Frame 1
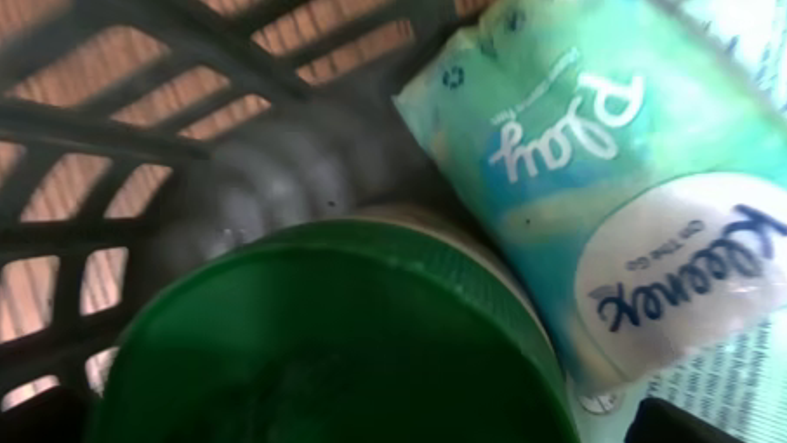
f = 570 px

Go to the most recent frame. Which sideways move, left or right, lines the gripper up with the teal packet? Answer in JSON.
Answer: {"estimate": "right"}
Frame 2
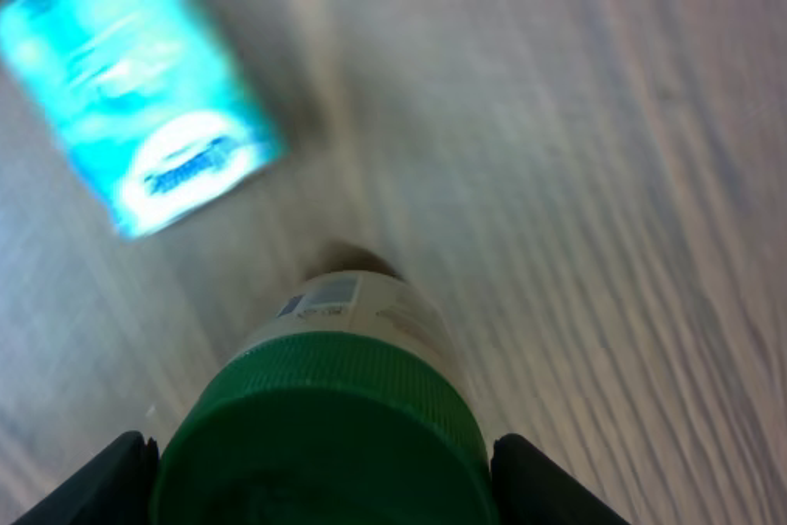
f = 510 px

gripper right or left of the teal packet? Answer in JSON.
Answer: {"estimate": "right"}
